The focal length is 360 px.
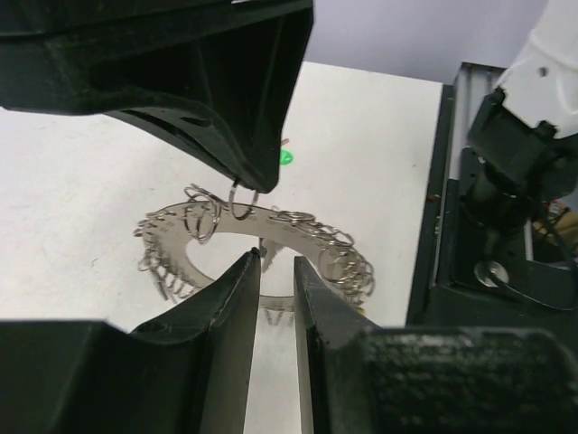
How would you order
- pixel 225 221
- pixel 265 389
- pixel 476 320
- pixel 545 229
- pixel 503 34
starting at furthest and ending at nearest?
pixel 503 34
pixel 545 229
pixel 476 320
pixel 265 389
pixel 225 221

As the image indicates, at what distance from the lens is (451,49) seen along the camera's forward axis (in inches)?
21.61

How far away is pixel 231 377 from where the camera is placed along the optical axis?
85mm

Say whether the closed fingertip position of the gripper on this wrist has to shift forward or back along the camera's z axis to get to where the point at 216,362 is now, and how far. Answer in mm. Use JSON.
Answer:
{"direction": "back", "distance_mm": 82}

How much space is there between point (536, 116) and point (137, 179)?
410 millimetres

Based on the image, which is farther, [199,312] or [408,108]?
[408,108]

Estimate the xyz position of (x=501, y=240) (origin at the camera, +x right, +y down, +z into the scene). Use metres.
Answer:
(0.221, 0.019, 0.362)

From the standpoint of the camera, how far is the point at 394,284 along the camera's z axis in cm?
34.6

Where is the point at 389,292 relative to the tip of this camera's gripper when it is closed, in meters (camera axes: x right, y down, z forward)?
(0.104, 0.052, 0.192)

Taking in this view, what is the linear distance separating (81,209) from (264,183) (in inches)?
13.74

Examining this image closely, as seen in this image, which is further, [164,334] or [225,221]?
[225,221]

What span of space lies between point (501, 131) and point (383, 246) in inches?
5.92

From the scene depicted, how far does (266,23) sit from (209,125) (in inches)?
1.55

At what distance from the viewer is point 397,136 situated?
474mm

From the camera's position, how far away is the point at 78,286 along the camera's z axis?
0.35 meters

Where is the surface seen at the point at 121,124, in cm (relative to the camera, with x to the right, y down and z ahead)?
(-23.6, -13.8, 50.3)

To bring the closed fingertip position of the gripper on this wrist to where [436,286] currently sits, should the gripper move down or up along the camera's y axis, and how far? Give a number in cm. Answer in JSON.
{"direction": "down", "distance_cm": 4.6}

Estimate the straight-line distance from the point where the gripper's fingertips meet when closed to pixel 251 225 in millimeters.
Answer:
30

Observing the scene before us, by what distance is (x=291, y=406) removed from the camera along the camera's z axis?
0.28 metres

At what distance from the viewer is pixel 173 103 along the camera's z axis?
74 millimetres

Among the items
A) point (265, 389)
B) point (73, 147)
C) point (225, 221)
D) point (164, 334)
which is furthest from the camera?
point (73, 147)

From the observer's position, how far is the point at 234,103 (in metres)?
0.12

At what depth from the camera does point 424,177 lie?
0.43 metres

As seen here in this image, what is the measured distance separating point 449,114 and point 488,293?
0.931 feet

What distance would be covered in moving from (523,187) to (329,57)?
0.43m

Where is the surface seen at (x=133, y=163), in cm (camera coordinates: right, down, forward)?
(-19.9, -7.5, 45.6)

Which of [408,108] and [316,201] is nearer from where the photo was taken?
[316,201]
